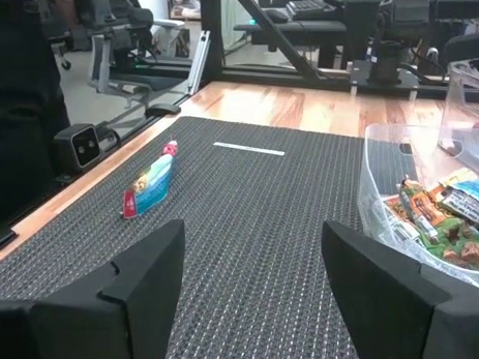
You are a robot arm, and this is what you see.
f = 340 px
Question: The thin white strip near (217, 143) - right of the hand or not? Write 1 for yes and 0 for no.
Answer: 0

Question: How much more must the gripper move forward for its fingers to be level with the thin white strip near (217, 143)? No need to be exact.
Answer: That'd be 38 centimetres.

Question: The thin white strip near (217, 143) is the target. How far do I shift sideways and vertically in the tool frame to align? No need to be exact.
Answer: You'd move 2 centimetres left and 7 centimetres down.

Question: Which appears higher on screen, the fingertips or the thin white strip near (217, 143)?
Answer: In the image, the thin white strip near (217, 143) appears higher than the fingertips.

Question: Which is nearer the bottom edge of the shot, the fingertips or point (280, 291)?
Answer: Point (280, 291) is nearer the bottom of the shot than the fingertips.

